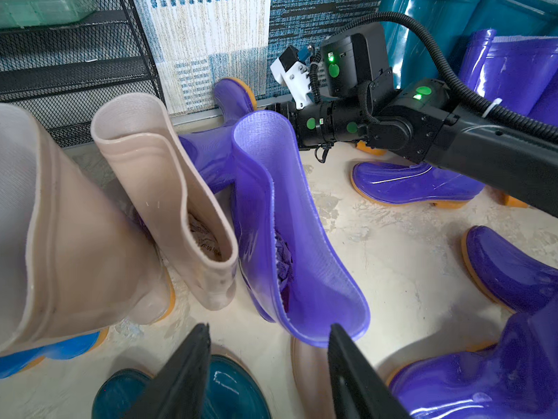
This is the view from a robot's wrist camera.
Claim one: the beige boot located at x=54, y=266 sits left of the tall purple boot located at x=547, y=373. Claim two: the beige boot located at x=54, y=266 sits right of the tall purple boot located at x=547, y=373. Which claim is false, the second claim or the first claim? the second claim
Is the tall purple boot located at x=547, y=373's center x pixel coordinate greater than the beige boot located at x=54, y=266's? yes
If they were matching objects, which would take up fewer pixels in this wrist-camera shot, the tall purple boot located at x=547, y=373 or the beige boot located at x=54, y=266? the tall purple boot
